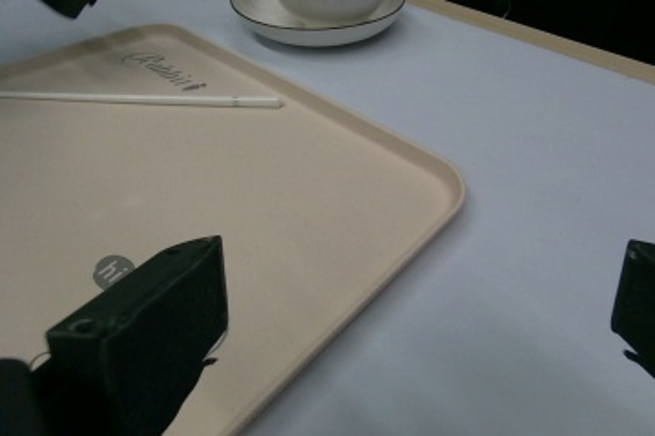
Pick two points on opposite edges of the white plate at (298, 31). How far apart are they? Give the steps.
True size ~ 13.3 cm
Edges: (250, 23), (391, 23)
Apparent size = 391 - 250 = 141 px
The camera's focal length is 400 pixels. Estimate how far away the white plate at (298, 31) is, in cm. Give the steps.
Distance from the camera = focal length * true size / apparent size = 400 * 13.3 / 141 = 37.7 cm
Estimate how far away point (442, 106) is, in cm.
32.8
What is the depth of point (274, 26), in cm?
36.3
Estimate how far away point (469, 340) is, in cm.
19.3
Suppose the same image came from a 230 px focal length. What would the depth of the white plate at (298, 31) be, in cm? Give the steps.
Distance from the camera = focal length * true size / apparent size = 230 * 13.3 / 141 = 21.7 cm
